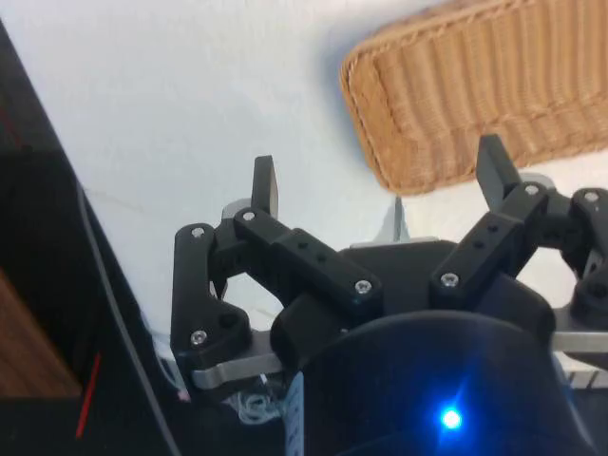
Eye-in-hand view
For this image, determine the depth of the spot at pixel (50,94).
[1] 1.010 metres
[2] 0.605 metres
[2] 0.605 metres
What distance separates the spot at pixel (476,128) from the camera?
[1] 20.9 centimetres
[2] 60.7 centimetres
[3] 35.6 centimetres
[2] 60.7 centimetres
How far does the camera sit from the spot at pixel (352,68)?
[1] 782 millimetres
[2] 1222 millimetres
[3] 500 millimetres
[3] 500 millimetres
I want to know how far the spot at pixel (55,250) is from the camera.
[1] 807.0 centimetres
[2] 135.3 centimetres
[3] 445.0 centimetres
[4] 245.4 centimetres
[2] 135.3 centimetres
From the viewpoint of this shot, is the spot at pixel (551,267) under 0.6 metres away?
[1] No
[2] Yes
[1] No
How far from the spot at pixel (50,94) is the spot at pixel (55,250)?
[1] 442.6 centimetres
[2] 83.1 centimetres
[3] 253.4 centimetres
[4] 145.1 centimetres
[2] 83.1 centimetres
